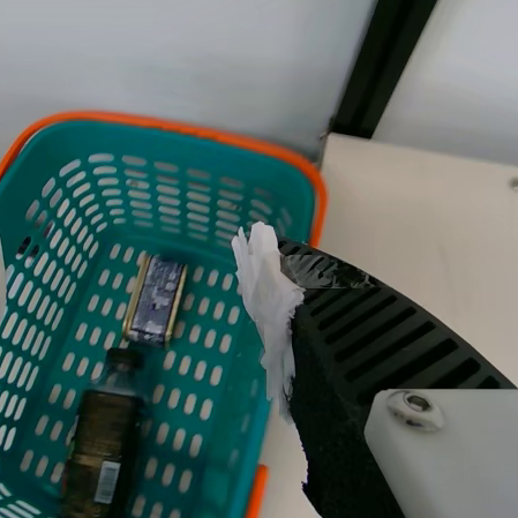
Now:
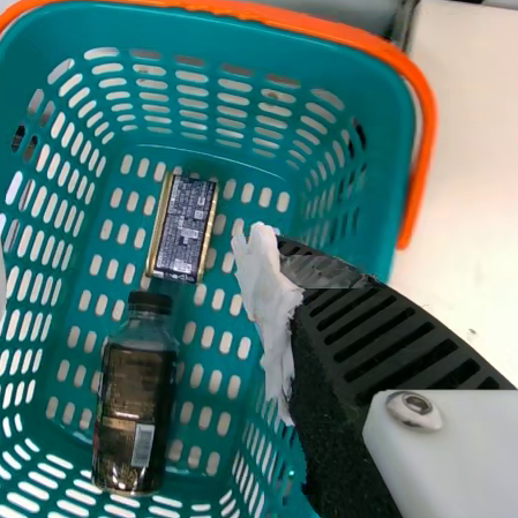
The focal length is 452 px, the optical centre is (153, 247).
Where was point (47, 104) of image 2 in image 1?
[57, 190]
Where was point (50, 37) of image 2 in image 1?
[65, 143]
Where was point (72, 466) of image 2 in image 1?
[39, 512]
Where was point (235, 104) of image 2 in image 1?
[201, 201]
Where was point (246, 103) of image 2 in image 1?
[208, 200]
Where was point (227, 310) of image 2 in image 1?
[192, 376]
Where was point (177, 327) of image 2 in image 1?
[147, 387]
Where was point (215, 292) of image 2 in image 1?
[182, 358]
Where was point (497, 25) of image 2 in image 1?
[381, 154]
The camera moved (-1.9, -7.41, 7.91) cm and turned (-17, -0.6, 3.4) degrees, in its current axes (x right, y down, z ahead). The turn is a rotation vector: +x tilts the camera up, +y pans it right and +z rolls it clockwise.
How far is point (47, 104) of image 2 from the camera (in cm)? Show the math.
Same point in image 1: (57, 190)
Lens distortion: small
With the camera's turn undone = (57, 190) rotated by (17, 0.6, -3.4) degrees = (46, 51)
Parallax in y = 51 - 104 = -53 px
Pixels from centre = 51 - 247 = -196 px
Depth = (focal length * move down - pixels from centre * move ahead) / parallax = (452 * (-7.41) - (-196) * 7.91) / (-53) = (-3349.32 - (-1550.36)) / (-53) = -1798.96 / (-53) = 33.9 cm
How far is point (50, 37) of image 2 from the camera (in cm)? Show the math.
Same point in image 1: (65, 143)
Lens distortion: small
With the camera's turn undone = (65, 143) rotated by (17, 0.6, -3.4) degrees = (48, -7)
Parallax in y = -7 - 37 = -44 px
Pixels from centre = -7 - 247 = -254 px
Depth = (focal length * move down - pixels from centre * move ahead) / parallax = (452 * (-7.41) - (-254) * 7.91) / (-44) = (-3349.32 - (-2009.14)) / (-44) = -1340.18 / (-44) = 30.5 cm
